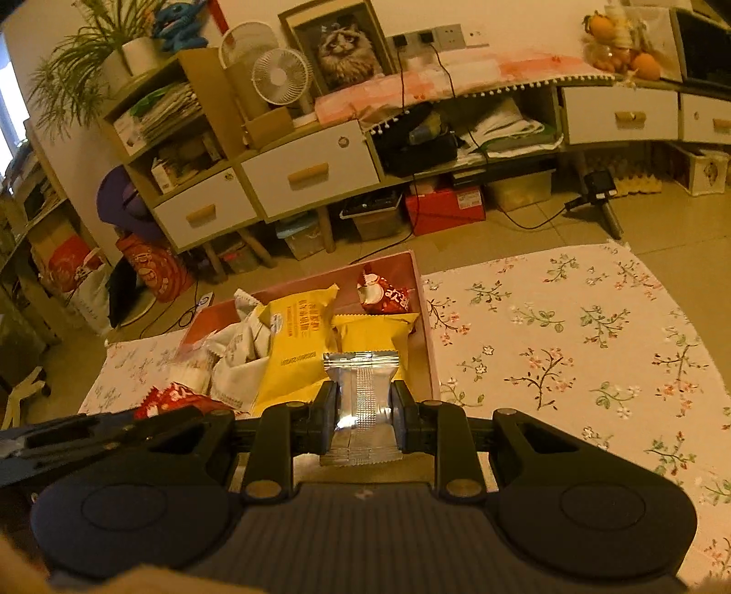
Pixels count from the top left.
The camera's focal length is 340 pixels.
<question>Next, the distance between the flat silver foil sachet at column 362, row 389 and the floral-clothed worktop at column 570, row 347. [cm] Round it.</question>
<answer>roughly 19 cm</answer>
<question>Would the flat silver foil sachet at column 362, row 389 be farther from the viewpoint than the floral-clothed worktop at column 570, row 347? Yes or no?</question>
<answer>no</answer>
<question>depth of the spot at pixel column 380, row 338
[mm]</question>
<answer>roughly 238 mm</answer>
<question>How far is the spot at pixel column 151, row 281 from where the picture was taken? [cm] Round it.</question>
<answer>roughly 125 cm</answer>
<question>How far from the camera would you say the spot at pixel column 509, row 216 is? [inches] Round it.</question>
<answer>roughly 37 in</answer>
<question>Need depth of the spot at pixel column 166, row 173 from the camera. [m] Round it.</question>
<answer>roughly 0.93 m</answer>
